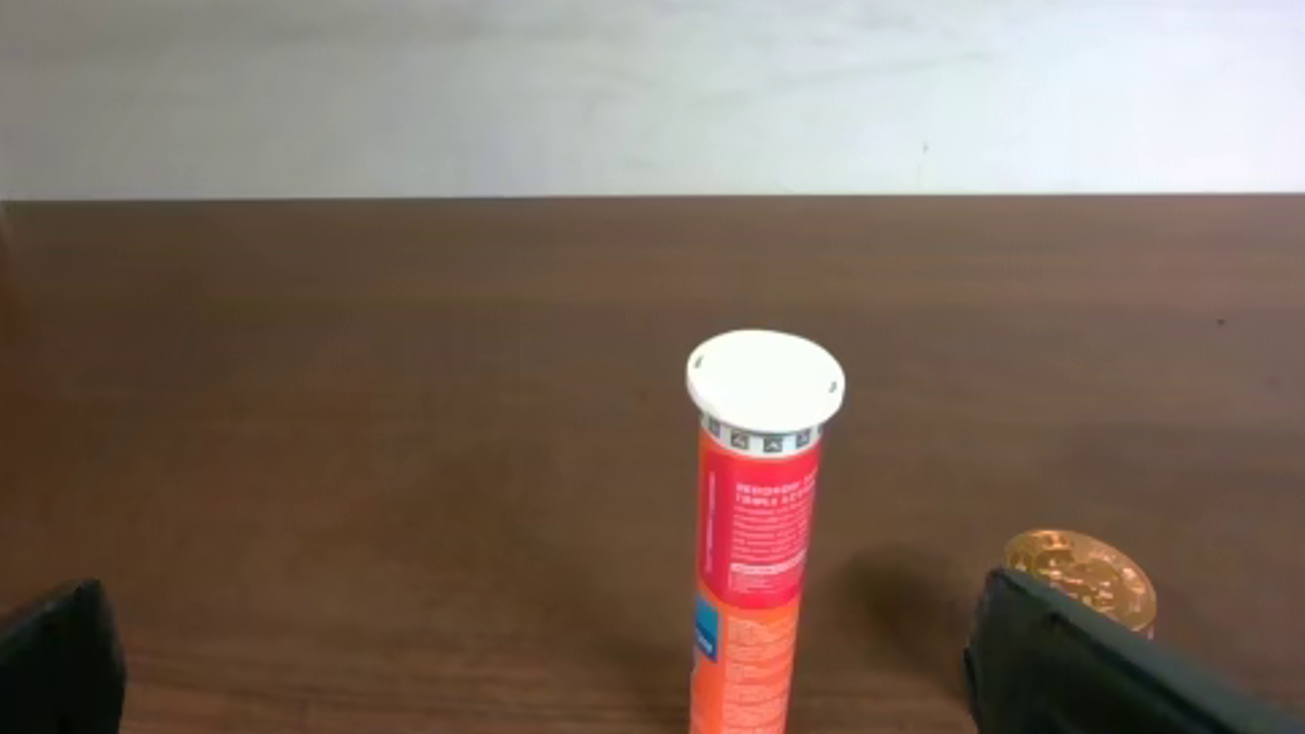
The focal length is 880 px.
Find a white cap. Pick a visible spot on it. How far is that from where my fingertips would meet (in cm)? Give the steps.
Where the fingertips would meet: pixel (545, 622), depth ≈ 9.5 cm
White cap: pixel (762, 377), depth ≈ 18.8 cm
Ahead = object depth − fingertip depth = 18.8 − 9.5 = 9.3 cm
Right of the fingertips ≈ 4.5 cm
Down from the fingertips ≈ -1.9 cm
Total distance = √(ahead² + right² + down²) = √(9.3² + 4.5² + (-1.9)²) = 10.5 cm
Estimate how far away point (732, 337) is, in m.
0.203
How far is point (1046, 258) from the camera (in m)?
0.512
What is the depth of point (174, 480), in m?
0.391
